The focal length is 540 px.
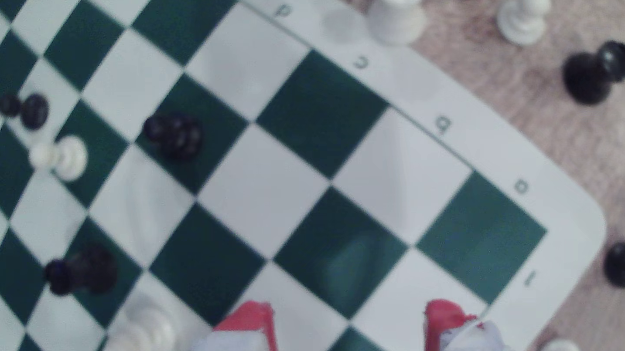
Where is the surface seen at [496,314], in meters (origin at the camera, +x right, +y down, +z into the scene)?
(0.067, 0.051, 0.184)

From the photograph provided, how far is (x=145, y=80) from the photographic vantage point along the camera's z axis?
0.683 ft

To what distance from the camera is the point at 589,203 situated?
18.2 cm

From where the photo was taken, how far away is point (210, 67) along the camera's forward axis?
0.205 m

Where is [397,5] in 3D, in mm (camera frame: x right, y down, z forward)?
(26, -56, 166)

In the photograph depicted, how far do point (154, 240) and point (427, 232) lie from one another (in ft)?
0.344

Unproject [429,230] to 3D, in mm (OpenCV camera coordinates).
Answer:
(42, 20, 190)

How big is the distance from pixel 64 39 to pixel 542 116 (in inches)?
8.31

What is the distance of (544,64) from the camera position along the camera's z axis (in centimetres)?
18.9

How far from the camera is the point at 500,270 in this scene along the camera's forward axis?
0.609 ft

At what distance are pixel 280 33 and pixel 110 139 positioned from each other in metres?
0.082

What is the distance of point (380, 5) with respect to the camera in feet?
0.605

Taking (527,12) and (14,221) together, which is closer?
(527,12)

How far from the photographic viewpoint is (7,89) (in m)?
0.218

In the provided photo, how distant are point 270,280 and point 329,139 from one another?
0.185ft

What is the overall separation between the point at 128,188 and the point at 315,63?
0.294 ft

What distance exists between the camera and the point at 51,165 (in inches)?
7.43

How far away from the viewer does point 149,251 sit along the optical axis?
203mm

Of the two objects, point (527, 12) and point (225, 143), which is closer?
point (527, 12)

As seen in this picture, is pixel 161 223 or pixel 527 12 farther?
pixel 161 223

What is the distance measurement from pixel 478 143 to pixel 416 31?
0.155ft
